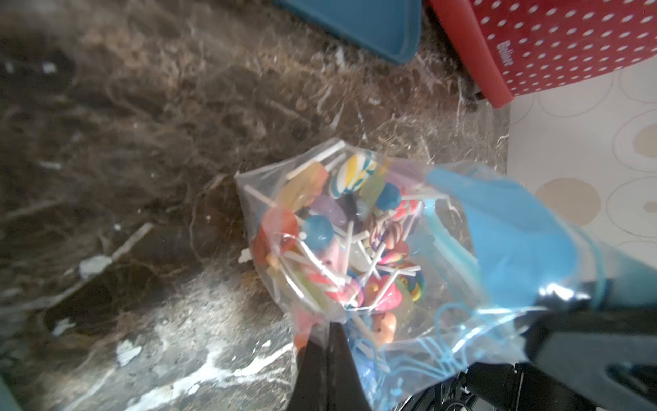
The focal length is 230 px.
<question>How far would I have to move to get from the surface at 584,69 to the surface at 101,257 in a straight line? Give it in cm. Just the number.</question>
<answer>48.0</answer>
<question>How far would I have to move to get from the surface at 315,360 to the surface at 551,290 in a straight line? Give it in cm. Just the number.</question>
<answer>6.9</answer>
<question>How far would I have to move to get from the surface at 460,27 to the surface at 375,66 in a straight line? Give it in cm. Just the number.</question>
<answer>12.6</answer>
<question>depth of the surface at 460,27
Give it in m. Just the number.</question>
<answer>0.244</answer>
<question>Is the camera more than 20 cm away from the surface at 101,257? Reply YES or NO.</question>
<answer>NO</answer>
